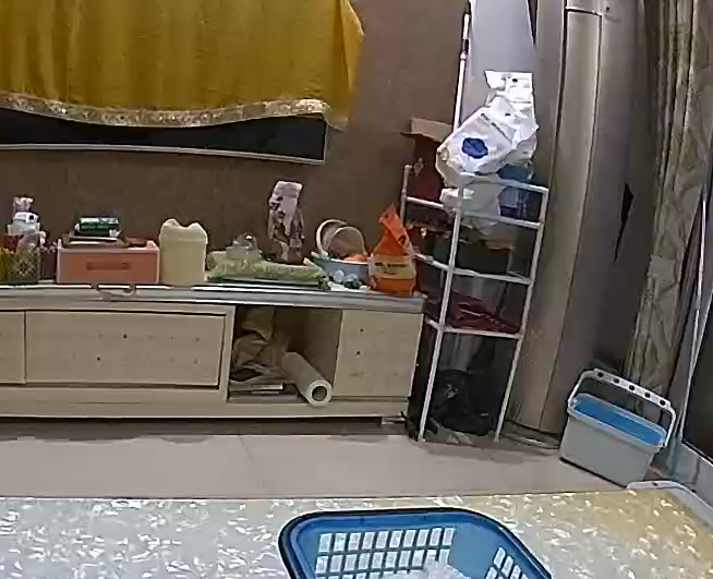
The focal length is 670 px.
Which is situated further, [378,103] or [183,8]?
[378,103]

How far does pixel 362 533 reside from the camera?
454mm

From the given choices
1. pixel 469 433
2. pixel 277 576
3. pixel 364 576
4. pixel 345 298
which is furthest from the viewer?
pixel 469 433

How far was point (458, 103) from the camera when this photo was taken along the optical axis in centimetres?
225.9

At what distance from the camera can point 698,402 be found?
2.28m

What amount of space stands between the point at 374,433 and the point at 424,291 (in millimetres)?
461

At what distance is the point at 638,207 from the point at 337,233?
109.3cm

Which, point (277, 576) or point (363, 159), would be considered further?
point (363, 159)

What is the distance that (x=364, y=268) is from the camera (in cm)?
201.8

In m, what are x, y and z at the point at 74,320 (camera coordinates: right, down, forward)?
(-0.731, 0.065, 1.640)

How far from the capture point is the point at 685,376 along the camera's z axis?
217.2cm

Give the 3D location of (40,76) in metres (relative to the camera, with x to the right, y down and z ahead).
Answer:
(-0.865, -0.665, 1.740)

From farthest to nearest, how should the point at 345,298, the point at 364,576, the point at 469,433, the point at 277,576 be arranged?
the point at 469,433 > the point at 345,298 > the point at 277,576 > the point at 364,576

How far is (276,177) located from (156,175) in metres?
0.37

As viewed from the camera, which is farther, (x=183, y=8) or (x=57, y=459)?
(x=183, y=8)

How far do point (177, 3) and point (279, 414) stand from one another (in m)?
1.28

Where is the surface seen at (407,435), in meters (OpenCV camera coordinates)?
(0.163, 0.444, 2.047)

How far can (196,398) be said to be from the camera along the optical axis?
1.83 metres

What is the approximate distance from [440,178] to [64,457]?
1384 millimetres

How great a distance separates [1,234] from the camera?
67.44 inches

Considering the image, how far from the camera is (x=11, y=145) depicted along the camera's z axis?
1756mm

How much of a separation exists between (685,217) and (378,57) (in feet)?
3.71

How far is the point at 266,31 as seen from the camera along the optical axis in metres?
1.96
